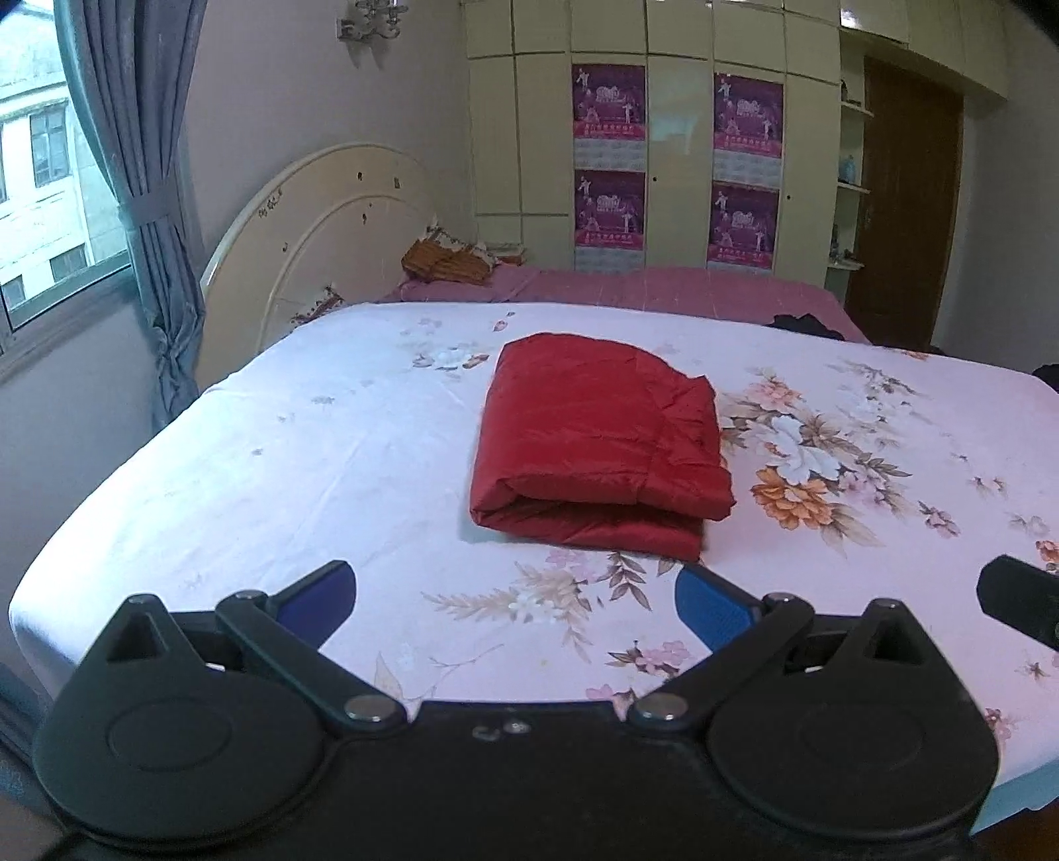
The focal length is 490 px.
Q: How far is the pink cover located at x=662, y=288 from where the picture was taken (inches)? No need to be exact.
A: 71 inches.
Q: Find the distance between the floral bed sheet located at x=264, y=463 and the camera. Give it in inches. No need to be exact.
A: Looks like 21 inches.
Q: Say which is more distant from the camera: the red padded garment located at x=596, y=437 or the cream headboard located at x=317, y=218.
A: The cream headboard is further away.
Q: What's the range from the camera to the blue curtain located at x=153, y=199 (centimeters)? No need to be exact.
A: Roughly 71 centimeters.
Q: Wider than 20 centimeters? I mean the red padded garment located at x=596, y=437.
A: yes
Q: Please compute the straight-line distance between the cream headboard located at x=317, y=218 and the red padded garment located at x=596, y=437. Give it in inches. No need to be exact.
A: Roughly 51 inches.
